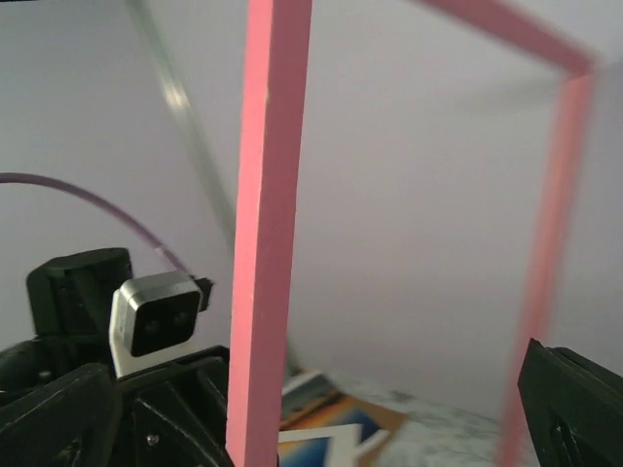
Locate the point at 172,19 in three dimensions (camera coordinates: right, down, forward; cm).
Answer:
(-27.7, -42.7, 83.1)

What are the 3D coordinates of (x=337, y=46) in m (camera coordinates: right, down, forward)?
(0.037, -0.270, 0.604)

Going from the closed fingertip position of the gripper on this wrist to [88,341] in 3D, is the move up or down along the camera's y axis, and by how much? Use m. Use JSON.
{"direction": "down", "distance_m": 0.042}

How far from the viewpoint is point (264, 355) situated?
0.621ft

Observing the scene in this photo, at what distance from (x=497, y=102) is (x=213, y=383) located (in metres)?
0.439

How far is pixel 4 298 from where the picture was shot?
2.318 ft

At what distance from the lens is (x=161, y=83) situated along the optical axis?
35.26 inches

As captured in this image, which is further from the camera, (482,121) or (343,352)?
(343,352)

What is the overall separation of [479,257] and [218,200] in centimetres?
59.4

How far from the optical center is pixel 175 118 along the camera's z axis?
0.916m

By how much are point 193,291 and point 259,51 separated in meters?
0.147

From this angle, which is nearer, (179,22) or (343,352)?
(179,22)

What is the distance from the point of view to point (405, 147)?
59.8cm

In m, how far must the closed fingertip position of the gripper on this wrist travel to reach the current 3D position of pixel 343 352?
0.866

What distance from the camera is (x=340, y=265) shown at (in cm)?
80.3

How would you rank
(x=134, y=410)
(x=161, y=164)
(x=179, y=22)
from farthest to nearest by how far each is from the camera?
(x=161, y=164) > (x=179, y=22) > (x=134, y=410)

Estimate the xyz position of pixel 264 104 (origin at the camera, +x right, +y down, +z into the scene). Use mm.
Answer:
(-18, -49, 159)

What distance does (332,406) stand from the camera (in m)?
0.876

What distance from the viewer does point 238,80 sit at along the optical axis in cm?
78.2

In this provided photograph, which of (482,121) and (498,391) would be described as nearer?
(482,121)

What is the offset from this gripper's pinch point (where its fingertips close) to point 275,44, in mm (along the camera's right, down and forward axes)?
(-15, -106, 62)

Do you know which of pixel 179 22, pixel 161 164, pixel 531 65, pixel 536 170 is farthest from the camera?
pixel 161 164

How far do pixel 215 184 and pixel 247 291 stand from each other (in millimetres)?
810

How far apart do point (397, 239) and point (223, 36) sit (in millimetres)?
482

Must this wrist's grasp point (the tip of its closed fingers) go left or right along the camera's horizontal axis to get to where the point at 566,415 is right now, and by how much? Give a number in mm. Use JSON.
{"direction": "right", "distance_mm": 50}

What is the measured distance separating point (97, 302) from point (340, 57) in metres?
0.480

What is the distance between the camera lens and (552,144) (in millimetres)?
468
